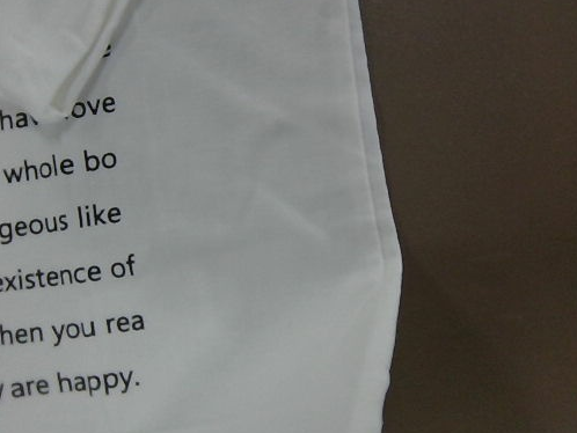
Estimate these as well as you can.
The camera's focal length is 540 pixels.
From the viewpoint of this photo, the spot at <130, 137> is 21.9 centimeters away.
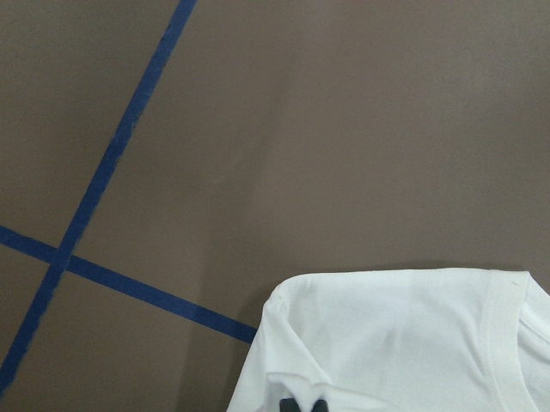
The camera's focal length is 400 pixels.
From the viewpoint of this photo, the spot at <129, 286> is 23.8 centimeters away.
